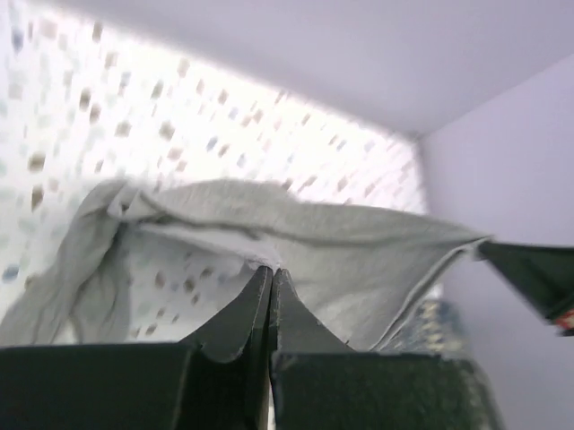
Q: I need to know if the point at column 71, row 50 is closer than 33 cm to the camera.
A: no
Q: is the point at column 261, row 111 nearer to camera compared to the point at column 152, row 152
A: no
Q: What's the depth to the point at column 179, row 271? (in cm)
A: about 47.7 cm
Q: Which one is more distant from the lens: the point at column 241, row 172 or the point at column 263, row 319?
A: the point at column 241, row 172
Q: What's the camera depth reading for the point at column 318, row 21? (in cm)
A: about 56.4 cm
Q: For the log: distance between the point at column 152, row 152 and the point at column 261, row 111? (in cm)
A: about 22.6 cm
